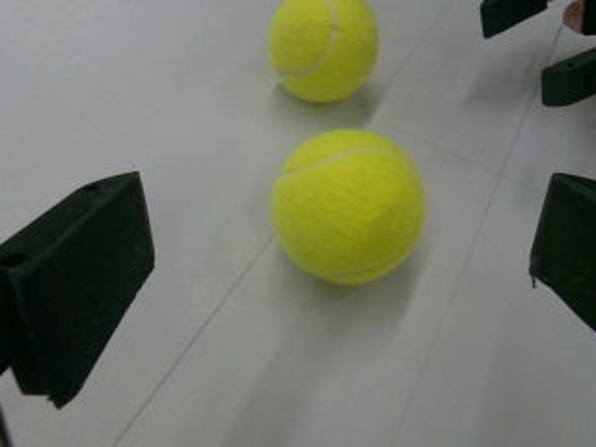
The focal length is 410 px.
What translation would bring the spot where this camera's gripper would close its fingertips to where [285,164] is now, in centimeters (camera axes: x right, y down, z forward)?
(-1.5, -2.0, 6.5)

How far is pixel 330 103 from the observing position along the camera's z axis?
26.6 cm

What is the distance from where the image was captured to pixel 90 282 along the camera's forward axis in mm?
73

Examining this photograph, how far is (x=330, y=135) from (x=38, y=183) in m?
0.161

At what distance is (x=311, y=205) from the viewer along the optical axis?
0.152m

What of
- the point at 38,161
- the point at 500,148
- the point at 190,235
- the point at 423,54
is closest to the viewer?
the point at 190,235

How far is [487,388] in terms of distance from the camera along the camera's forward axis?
0.167 metres

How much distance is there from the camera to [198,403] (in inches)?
6.34

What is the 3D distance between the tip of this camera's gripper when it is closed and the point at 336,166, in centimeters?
4.8

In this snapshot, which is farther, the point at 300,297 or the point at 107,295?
the point at 300,297

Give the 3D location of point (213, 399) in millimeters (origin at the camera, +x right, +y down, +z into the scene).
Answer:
(-34, 70, 162)

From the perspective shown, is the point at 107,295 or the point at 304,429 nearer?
the point at 107,295

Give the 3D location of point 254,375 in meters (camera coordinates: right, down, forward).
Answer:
(-0.018, 0.063, 0.168)

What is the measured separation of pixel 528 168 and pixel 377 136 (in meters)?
0.131

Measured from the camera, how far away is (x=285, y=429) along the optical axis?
0.157 m

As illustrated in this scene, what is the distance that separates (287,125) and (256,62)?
0.069 meters

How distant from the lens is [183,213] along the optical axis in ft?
0.698

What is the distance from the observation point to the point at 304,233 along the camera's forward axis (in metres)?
0.157

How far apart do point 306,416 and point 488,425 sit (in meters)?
0.074

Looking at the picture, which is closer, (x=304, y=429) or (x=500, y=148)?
(x=304, y=429)

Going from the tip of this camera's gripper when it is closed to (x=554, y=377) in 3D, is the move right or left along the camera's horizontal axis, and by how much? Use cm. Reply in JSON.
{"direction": "right", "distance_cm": 10.3}

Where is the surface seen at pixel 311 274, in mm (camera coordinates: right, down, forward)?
(7, 25, 195)

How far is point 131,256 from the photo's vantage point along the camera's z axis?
3.39 inches

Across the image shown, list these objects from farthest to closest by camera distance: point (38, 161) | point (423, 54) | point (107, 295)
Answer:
1. point (423, 54)
2. point (38, 161)
3. point (107, 295)

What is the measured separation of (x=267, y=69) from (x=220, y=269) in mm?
158

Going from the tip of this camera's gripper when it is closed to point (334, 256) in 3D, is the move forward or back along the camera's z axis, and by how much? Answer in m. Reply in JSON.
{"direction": "forward", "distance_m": 0.048}

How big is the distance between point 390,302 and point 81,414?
0.443ft
